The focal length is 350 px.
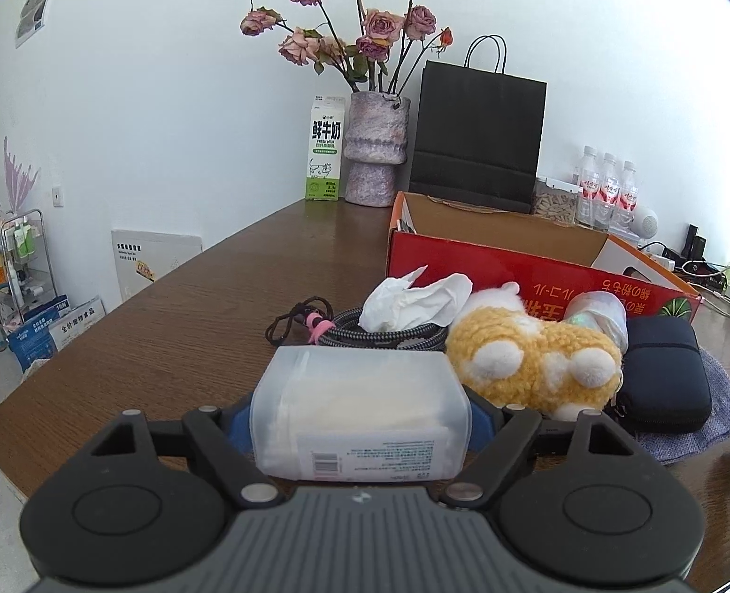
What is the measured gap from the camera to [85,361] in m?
0.187

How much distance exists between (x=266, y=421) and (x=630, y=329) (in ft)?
0.901

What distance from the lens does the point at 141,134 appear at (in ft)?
2.715

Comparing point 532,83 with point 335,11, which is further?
point 335,11

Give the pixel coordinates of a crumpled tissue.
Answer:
(413, 300)

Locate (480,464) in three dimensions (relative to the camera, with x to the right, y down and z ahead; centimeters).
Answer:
(2.5, 3.7, 6.8)

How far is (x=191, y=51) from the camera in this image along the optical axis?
709 millimetres

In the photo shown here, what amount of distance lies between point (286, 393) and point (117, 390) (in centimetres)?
14.0

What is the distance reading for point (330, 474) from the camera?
4.31 inches

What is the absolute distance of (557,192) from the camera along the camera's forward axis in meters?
0.624

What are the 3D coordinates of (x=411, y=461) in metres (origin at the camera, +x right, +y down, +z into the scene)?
(0.016, 0.056, 0.109)

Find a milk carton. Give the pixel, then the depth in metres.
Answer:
(325, 150), 0.692 metres

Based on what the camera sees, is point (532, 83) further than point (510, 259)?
Yes

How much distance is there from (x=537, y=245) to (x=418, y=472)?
436 mm

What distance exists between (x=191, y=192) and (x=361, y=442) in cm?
97.8

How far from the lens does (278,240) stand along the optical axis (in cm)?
45.6

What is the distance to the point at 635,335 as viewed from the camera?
0.211 meters

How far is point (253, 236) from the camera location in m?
0.462

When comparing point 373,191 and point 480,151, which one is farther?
point 373,191
